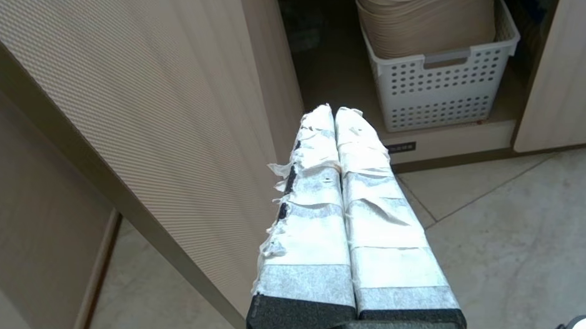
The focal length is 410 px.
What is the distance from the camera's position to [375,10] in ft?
2.231

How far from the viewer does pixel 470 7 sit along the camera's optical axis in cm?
68.0

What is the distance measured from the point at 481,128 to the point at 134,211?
2.456 ft

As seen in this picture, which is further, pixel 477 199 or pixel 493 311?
pixel 477 199

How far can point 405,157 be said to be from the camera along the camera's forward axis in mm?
851

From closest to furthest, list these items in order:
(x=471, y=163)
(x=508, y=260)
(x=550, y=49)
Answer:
(x=550, y=49) < (x=508, y=260) < (x=471, y=163)

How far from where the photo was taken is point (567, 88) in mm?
681

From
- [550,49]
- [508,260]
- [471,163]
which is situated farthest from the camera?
[471,163]

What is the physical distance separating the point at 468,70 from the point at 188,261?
66.2 centimetres

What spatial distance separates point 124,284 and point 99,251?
3.56 inches

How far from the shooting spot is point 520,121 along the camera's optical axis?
747 millimetres

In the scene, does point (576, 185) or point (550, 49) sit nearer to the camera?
point (550, 49)

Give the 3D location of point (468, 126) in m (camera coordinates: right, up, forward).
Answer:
(0.350, 0.077, 0.797)

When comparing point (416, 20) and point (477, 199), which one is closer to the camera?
point (416, 20)

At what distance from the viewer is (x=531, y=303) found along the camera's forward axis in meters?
0.686

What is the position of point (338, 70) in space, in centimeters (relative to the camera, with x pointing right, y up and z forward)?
(11.6, 24.2, 103.2)

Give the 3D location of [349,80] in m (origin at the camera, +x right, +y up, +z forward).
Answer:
(0.141, 0.212, 1.002)

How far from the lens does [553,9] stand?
22.32 inches

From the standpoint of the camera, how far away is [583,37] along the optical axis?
0.598 meters

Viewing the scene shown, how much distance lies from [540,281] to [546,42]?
0.406 meters

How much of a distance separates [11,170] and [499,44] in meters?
0.853

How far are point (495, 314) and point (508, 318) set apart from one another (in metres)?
0.020

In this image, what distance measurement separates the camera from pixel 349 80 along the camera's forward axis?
0.999 meters
